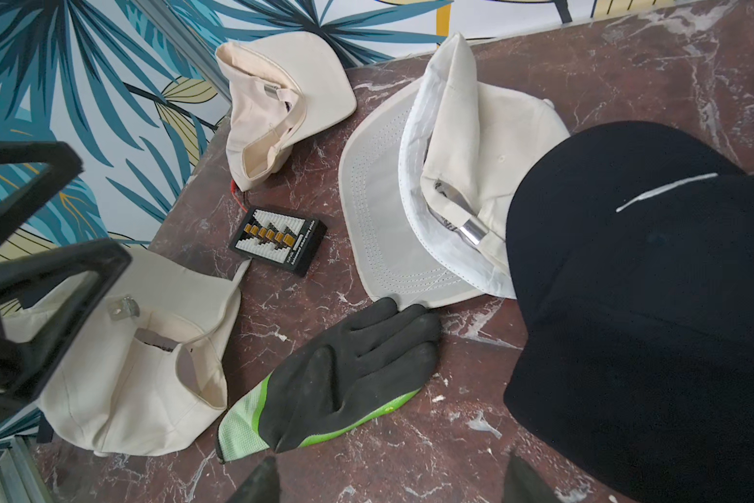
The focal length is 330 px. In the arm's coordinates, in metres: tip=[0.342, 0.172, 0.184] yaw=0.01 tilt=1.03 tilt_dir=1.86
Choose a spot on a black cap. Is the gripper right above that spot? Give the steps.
Black cap: pixel (685, 381)
Spot straight below the gripper: (490, 478)
Error right in the image ≈ 0.095 m
Error up in the image ≈ 0.030 m
Image right, in the arm's axes = (cos(yaw), sin(yaw)) = (cos(0.01), sin(0.01)) = (1.000, 0.010)
Image up, in the arm's axes = (-sin(yaw), cos(yaw)) = (-0.010, 1.000)
Move = error right × image right + error up × image up = 0.095 × (1.000, 0.010) + 0.030 × (-0.010, 1.000) = (0.095, 0.031) m
Goal = tip + move = (0.342, 0.172) + (0.095, 0.031) = (0.437, 0.203) m
Distance to move = √(0.095² + 0.031²) = 0.100 m
Lined up (within 0.02 m)? 0.100 ≥ 0.02, so no
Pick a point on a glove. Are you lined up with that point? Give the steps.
Glove: pixel (365, 365)
Spot straight below the gripper: (490, 478)
Error right in the image ≈ -0.093 m
Error up in the image ≈ 0.082 m
Image right, in the arm's axes = (cos(yaw), sin(yaw)) = (cos(0.01), sin(0.01)) = (1.000, 0.010)
Image up, in the arm's axes = (-sin(yaw), cos(yaw)) = (-0.010, 1.000)
Move = error right × image right + error up × image up = -0.093 × (1.000, 0.010) + 0.082 × (-0.010, 1.000) = (-0.094, 0.081) m
Goal = tip + move = (0.342, 0.172) + (-0.094, 0.081) = (0.248, 0.253) m
Distance to move = √((-0.094)² + 0.081²) = 0.124 m
Lined up (within 0.02 m)? 0.124 ≥ 0.02, so no
